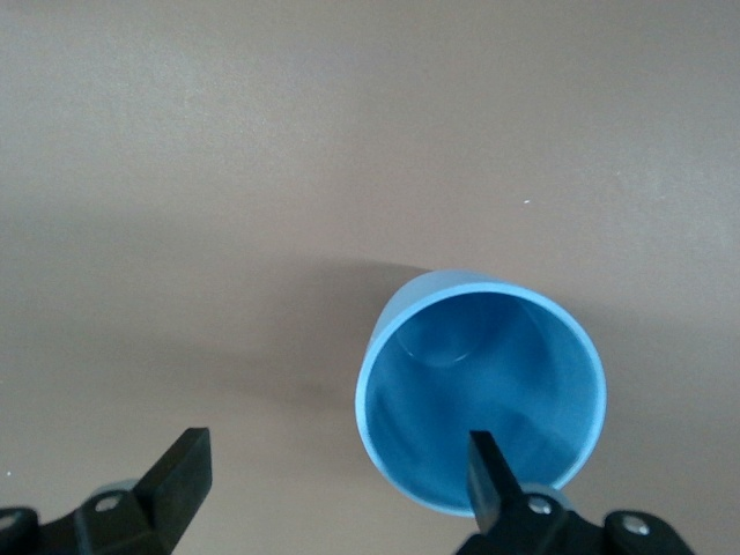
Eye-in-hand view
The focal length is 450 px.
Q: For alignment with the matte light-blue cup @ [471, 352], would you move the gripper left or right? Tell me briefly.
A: With respect to the fingers, the matte light-blue cup @ [471, 352] is located on the right.
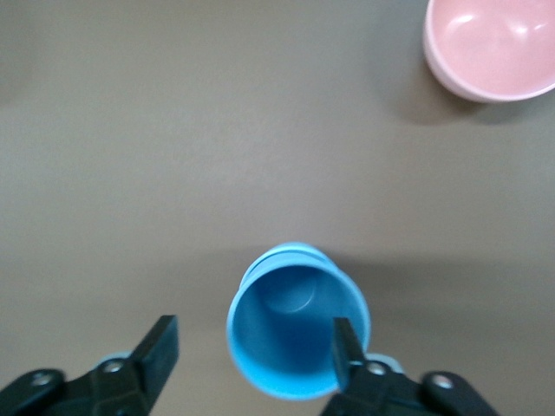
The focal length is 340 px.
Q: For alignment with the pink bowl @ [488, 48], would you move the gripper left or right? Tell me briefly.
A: With respect to the fingers, the pink bowl @ [488, 48] is located on the right.
